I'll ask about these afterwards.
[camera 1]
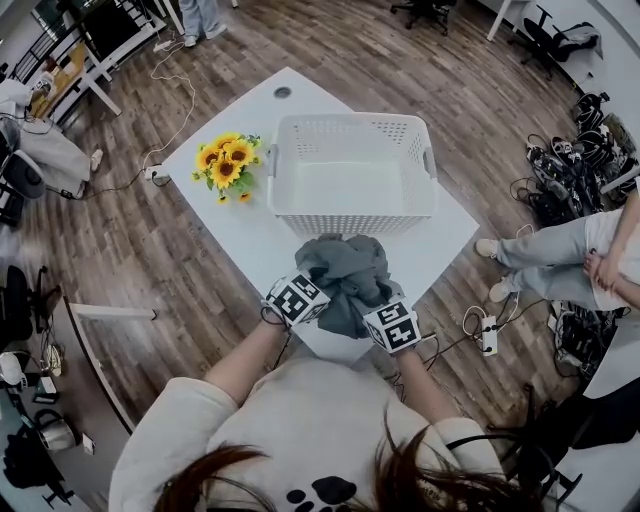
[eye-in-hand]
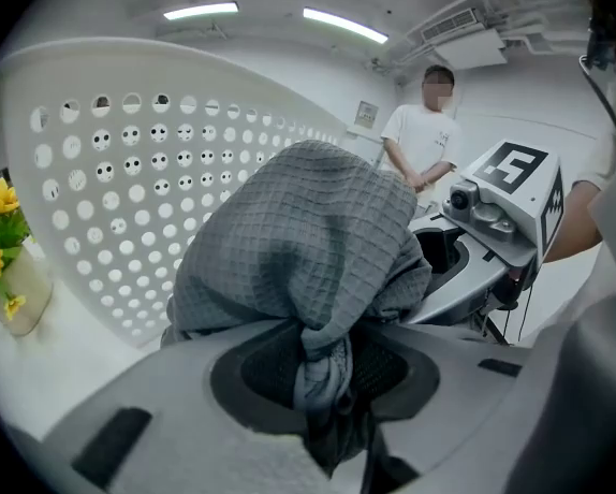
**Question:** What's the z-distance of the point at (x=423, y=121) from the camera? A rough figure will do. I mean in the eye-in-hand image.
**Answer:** 0.7 meters

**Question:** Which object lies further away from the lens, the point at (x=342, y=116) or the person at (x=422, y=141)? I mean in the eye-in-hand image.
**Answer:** The point at (x=342, y=116)

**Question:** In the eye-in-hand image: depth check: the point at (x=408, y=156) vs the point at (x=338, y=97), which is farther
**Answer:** The point at (x=338, y=97)

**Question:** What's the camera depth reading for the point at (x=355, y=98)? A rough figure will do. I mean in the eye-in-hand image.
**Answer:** 2.8 meters

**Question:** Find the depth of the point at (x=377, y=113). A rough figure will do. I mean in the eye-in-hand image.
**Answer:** 3.0 meters

